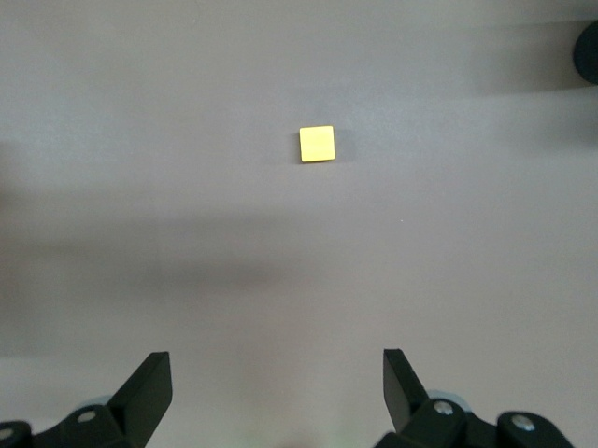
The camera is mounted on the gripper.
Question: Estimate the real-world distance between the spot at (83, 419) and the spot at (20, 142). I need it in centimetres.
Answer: 66.8

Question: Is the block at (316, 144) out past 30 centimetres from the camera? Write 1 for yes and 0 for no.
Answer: 1

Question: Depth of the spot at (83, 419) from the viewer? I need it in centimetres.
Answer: 10.1

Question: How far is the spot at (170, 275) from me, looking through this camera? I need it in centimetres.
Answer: 62.9

